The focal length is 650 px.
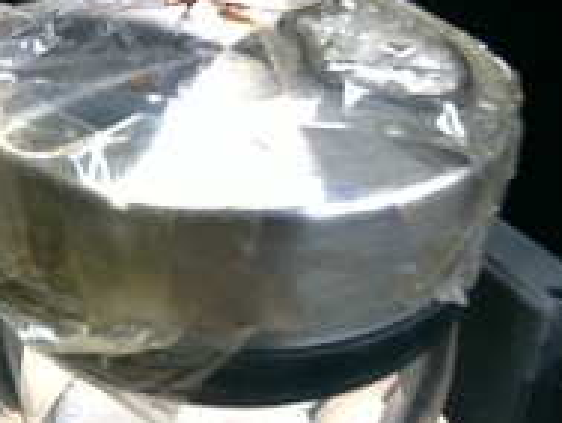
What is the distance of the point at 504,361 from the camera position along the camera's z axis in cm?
8.6

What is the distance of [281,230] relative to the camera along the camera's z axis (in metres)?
0.054

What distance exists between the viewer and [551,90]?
3.292 ft

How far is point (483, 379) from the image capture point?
0.295 feet

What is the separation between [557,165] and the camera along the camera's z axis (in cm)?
103.9
